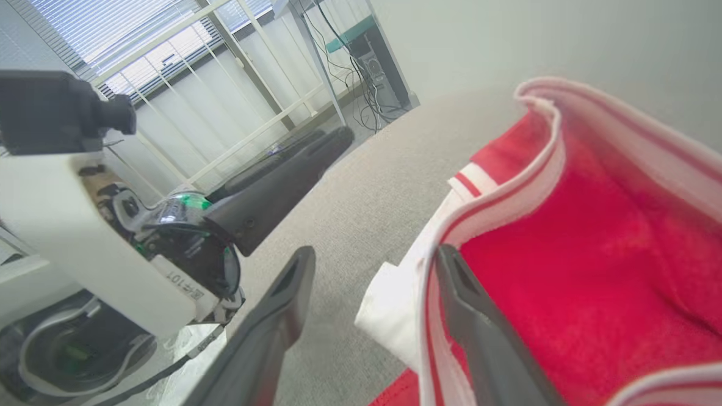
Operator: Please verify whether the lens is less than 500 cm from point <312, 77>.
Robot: yes
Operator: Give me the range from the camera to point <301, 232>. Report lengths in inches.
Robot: around 16.7 in
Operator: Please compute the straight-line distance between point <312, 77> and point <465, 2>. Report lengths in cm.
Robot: around 207.0 cm
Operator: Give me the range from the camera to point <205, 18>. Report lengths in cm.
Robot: around 224.9 cm
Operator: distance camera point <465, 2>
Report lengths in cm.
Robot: around 73.0 cm
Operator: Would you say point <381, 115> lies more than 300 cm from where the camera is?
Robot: no
